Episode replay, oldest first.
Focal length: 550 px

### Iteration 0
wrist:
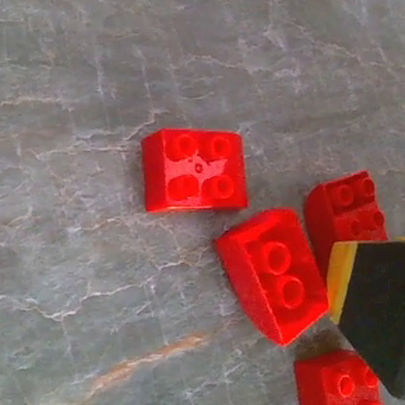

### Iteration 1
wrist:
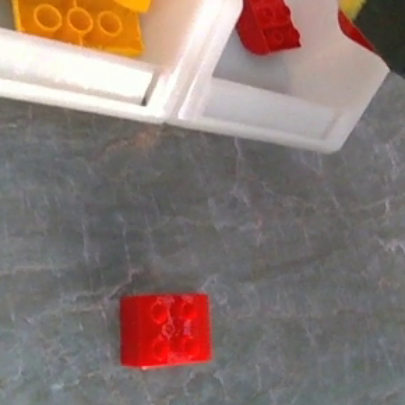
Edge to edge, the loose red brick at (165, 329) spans 4.4 cm.
